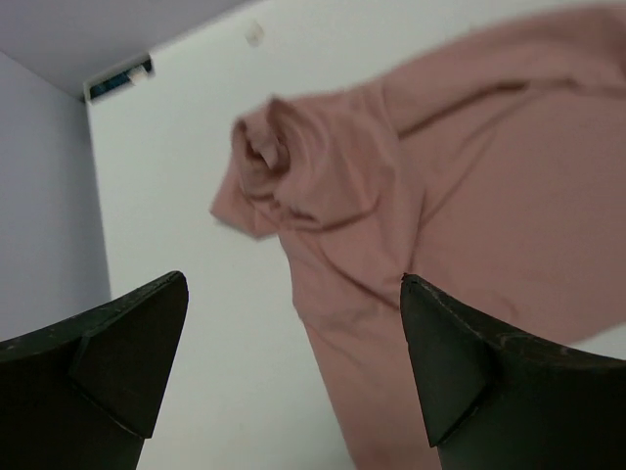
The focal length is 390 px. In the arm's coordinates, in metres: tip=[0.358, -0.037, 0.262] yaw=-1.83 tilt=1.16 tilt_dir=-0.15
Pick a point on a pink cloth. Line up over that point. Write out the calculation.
Pink cloth: pixel (468, 170)
Spot straight below the gripper: (362, 317)
Error right in the image ≈ 0.113 m
Error up in the image ≈ 0.146 m
Image right, in the arm's axes = (cos(yaw), sin(yaw)) = (cos(-1.83), sin(-1.83)) = (-0.256, -0.967)
Image up, in the arm's axes = (-sin(yaw), cos(yaw)) = (0.967, -0.256)
Move = error right × image right + error up × image up = 0.113 × (-0.256, -0.967) + 0.146 × (0.967, -0.256) = (0.112, -0.147) m
Goal = tip + move = (0.358, -0.037) + (0.112, -0.147) = (0.470, -0.184) m
Length of the move = √(0.112² + (-0.147)²) = 0.185 m
Lined up before the move (within 0.02 m)? 0.185 ≥ 0.02, so no
